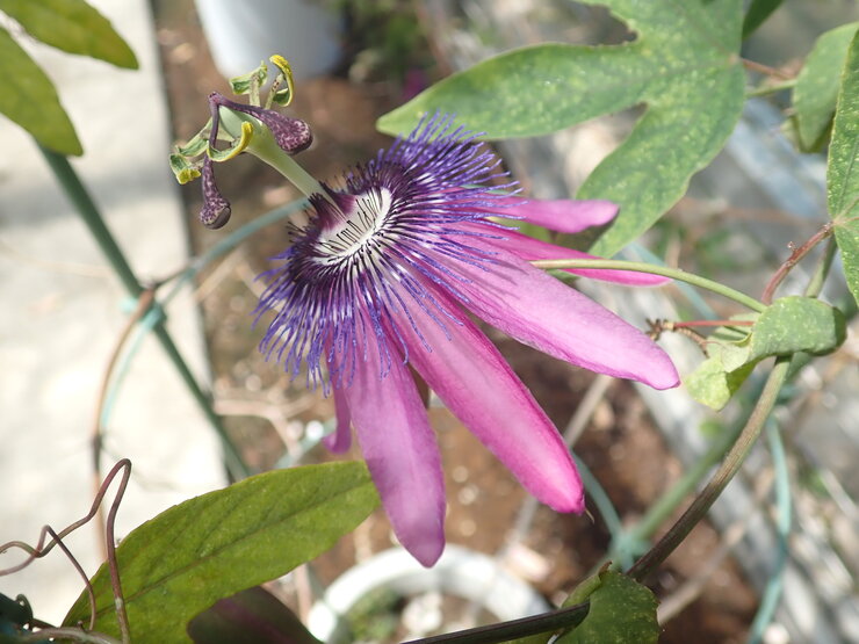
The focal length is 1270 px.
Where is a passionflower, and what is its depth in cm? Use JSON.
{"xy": [420, 311], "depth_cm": 21.0}
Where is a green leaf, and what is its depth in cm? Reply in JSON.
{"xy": [796, 328], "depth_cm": 19.8}
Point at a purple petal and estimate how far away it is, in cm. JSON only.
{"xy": [401, 454], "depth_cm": 19.6}
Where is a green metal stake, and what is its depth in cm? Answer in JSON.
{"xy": [136, 291], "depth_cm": 28.5}
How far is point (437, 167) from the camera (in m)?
0.23
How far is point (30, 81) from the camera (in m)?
0.22
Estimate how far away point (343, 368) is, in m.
0.21
